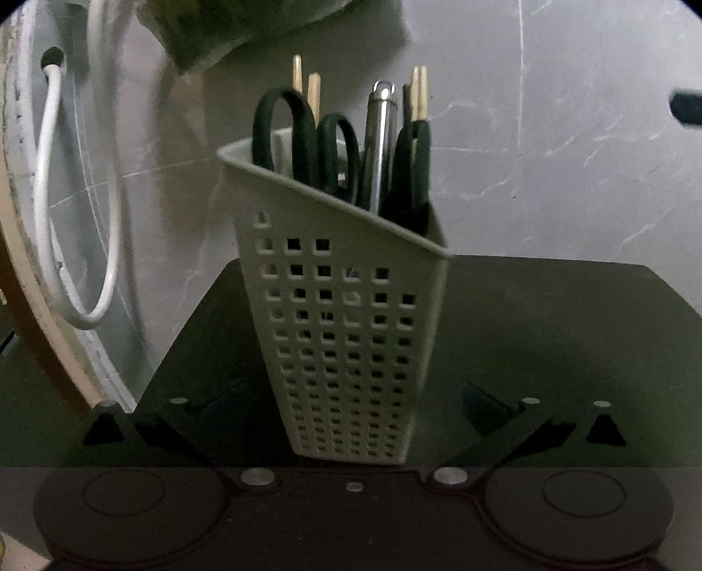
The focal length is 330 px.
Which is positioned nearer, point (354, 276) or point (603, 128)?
point (354, 276)

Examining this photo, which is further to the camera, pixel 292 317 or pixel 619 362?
pixel 619 362

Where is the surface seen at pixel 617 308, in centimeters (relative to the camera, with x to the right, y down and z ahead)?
(31.8, 1.0, 30.8)

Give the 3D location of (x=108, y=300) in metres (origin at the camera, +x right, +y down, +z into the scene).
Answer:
(-0.326, 0.001, 0.342)

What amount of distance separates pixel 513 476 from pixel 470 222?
39.3 centimetres

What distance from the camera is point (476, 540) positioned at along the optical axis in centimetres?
4.0

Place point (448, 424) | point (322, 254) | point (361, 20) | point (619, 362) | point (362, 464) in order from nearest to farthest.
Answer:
point (322, 254) → point (362, 464) → point (448, 424) → point (619, 362) → point (361, 20)

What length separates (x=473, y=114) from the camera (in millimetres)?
327

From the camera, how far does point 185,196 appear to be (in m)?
0.384

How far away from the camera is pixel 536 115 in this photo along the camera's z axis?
0.318 meters

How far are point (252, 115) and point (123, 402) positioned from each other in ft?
1.677

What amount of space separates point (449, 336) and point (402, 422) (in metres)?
0.148

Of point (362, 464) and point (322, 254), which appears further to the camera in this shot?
point (362, 464)

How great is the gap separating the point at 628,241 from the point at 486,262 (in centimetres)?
28.9

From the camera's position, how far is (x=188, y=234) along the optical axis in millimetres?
415

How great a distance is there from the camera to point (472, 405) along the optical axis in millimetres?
119

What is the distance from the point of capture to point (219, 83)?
0.305 meters

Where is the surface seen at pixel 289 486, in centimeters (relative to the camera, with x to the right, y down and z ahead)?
(-1.3, 3.5, 5.4)

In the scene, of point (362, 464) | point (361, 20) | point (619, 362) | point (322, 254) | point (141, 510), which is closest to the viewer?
point (141, 510)

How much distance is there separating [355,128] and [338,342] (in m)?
0.304

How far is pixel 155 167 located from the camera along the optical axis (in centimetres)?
35.8

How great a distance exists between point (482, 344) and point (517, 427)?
205mm

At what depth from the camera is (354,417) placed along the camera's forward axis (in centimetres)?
15.0
